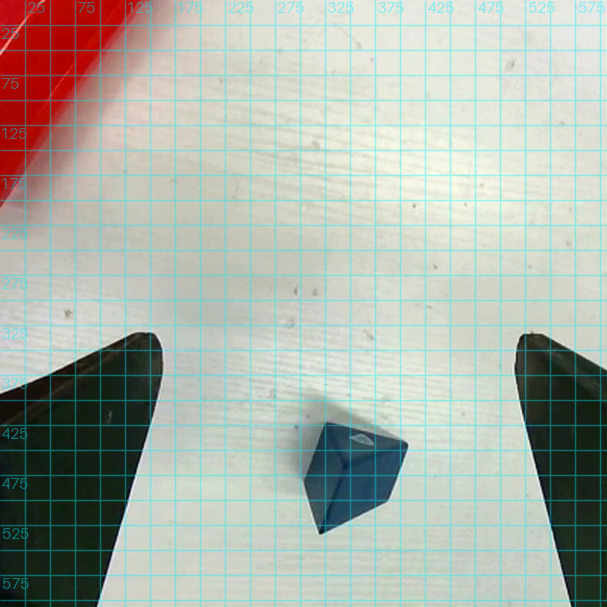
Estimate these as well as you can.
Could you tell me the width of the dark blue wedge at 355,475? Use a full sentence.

A grasp on the dark blue wedge at 355,475 requires a jaw opening of about 38 millimetres.

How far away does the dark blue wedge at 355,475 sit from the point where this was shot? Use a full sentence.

Seen from the camera, the dark blue wedge at 355,475 lies at a depth of 225 millimetres.

